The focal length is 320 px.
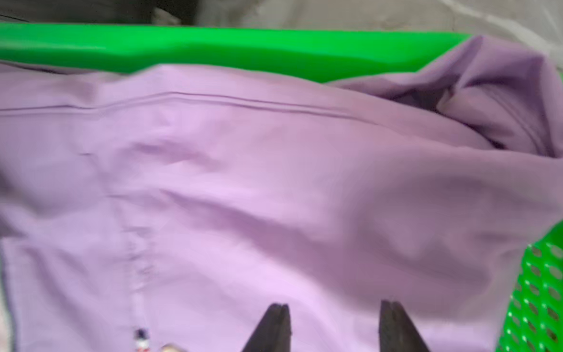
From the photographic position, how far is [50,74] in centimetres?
16.8

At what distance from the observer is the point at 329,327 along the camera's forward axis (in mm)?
143

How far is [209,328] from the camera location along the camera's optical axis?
168mm

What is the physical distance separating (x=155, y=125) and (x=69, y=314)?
0.11 m

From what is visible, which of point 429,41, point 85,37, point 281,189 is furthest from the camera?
point 85,37

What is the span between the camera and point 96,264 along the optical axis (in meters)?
0.18

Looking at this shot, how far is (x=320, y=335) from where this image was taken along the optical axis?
0.15 meters

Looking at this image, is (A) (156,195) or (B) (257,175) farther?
(A) (156,195)

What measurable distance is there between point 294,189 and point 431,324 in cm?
7.1

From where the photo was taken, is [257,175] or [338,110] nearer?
[338,110]

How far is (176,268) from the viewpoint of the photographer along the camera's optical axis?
0.545 ft

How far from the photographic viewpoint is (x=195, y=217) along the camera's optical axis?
0.506 feet

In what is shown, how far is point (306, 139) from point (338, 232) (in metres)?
0.04

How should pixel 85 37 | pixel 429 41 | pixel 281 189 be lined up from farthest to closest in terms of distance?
pixel 85 37
pixel 281 189
pixel 429 41

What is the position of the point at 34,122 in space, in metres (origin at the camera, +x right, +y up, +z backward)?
(-0.105, 0.023, -0.159)

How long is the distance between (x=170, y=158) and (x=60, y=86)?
2.29 inches

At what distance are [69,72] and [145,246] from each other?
86 mm

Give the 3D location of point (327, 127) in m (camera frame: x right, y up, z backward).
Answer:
(0.018, 0.017, -0.118)

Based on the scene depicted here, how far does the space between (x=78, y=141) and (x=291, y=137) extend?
0.10m

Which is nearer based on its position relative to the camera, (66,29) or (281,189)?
(281,189)

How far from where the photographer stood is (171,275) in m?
0.17

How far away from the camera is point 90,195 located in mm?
169

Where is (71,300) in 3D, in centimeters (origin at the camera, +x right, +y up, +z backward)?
(-10.3, -5.7, -19.2)
